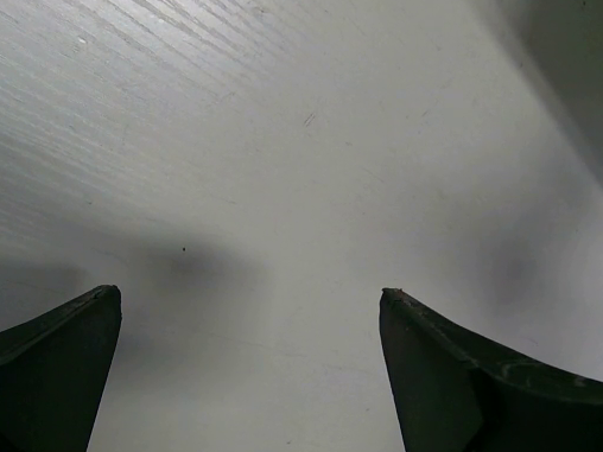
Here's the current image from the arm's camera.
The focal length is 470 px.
Checking: how far is the surface at (442, 93) from my camera right now? -> 24.4 cm
the depth at the surface at (598, 7)? -> 28.8 cm
Could you estimate how far the surface at (172, 29) is from the camera? -> 16.4 cm
What's the depth of the surface at (166, 344) in this frame? -> 20.6 cm
What's the depth to the surface at (216, 274)? -> 20.8 cm
What's the as-the-crow-flies distance from the surface at (216, 274) to the surface at (598, 7)? -> 26.9 cm
